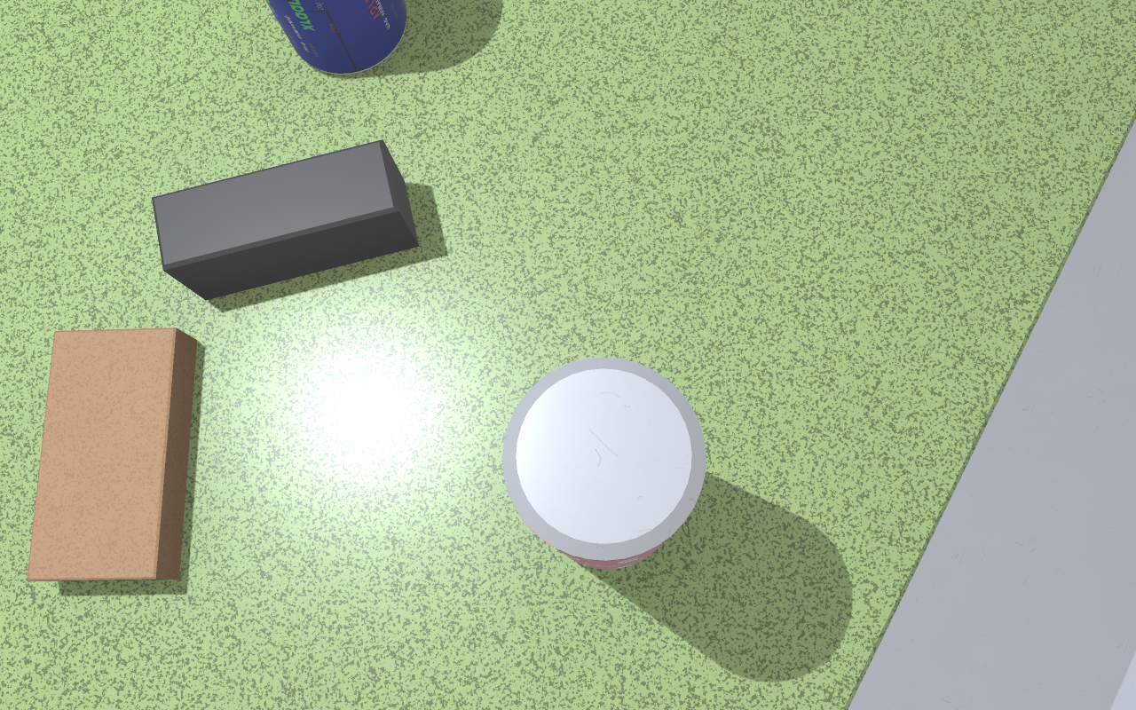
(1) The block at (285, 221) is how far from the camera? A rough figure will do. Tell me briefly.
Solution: About 0.37 meters.
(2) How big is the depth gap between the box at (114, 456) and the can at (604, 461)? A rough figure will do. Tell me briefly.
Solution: It's 0.12 meters deeper.
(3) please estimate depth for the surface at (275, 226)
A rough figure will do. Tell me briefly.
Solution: Close to 0.37 meters.
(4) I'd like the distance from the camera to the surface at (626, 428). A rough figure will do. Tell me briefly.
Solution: 0.25 meters from the camera.
